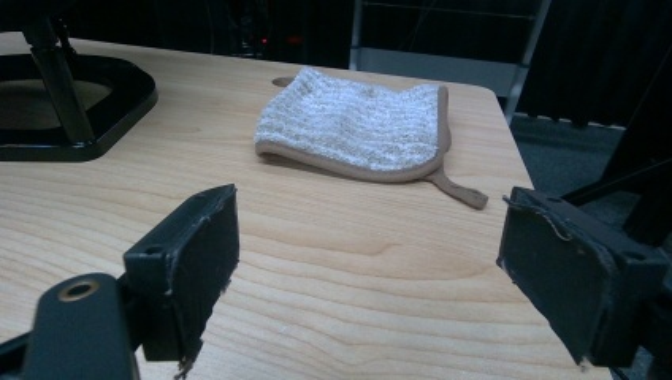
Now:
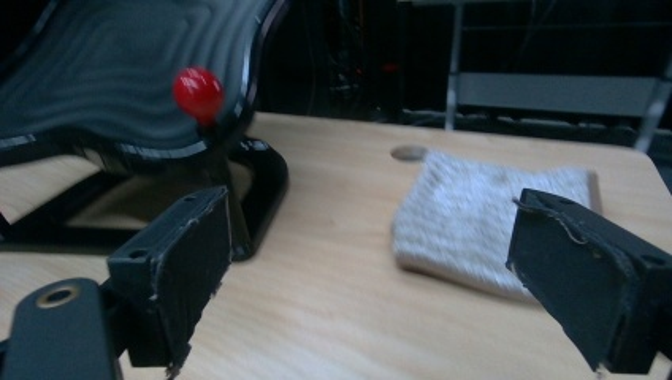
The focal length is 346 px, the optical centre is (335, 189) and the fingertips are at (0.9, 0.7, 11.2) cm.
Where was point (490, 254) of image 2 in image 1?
[345, 139]
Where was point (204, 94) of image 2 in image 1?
out of view
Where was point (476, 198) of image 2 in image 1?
[341, 103]
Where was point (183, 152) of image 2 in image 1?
out of view
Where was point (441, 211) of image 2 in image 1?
[306, 111]
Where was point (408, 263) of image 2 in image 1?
[264, 147]
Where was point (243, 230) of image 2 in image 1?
[86, 129]
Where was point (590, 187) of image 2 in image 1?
[440, 96]
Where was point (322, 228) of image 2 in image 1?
[185, 134]
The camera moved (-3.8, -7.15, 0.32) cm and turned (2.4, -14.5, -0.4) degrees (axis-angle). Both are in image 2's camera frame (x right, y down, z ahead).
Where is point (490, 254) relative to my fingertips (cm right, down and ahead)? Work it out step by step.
Same point in image 1: (345, 139)
Lens distortion: small
With the camera's turn undone = (345, 139) rotated by (-2.4, 14.5, 0.4) degrees = (435, 152)
Parallax in y = 152 − 254 = -102 px
Pixels from centre = 152 − 189 = -37 px
Depth = (focal length × move down − pixels from centre × move ahead) / parallax = (346 × (-7.15) − (-37) × 0.32) / (-102) = (-2473.9 − (-11.84)) / (-102) = -2462.06 / (-102) = 24.1 cm
Right of the camera = (x − centre x) × depth / focal length = (490 − 335) × 24.1 / 346 = 10.8 cm
Down from the camera = (y − centre y) × depth / focal length = (254 − 189) × 24.1 / 346 = 4.5 cm
Offset = (right, down, depth) − fingertips = (10.8, 4.5, 24.1) − (0.9, 0.7, 11.2) = (9.9, 3.8, 12.9) cm
Would the fingertips close on that exact spot? no
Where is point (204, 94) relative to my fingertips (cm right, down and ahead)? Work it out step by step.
Same point in image 1: out of view, so can't triangulate
Depth by eye ≈ 21.7 cm
Right of the camera = (x − centre x) × depth / focal length = (204 − 335) × 21.7 / 346 = -8.2 cm
Down from the camera = (y − centre y) × depth / focal length = (94 − 189) × 21.7 / 346 = -6.0 cm
Offset = (right, down, depth) − fingertips = (-8.2, -6.0, 21.7) − (0.9, 0.7, 11.2) = (-9.1, -6.7, 10.5) cm
Would the fingertips close on that exact spot? no
